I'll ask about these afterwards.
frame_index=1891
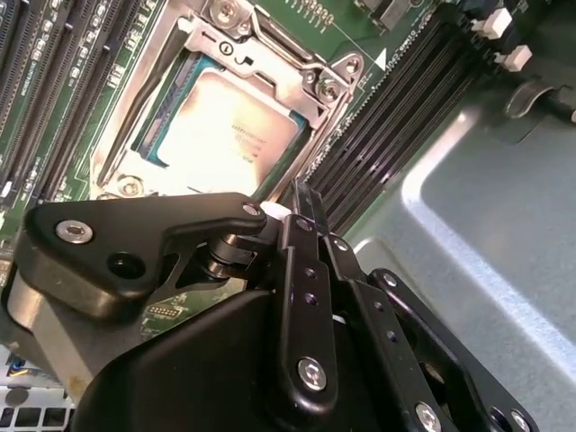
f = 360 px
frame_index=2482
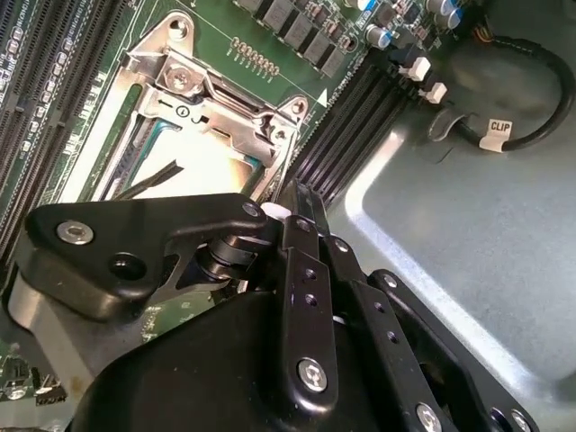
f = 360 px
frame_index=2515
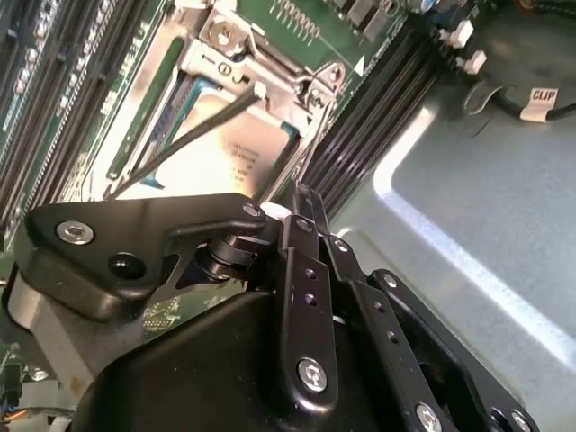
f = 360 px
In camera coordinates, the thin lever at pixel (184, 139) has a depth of 120 mm.
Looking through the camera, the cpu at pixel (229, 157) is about 133 mm away.
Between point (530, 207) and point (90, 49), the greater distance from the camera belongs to point (530, 207).
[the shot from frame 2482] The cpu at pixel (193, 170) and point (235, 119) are 25 mm apart.
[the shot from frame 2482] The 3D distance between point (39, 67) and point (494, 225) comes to 172 mm.
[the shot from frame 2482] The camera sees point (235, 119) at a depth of 129 mm.
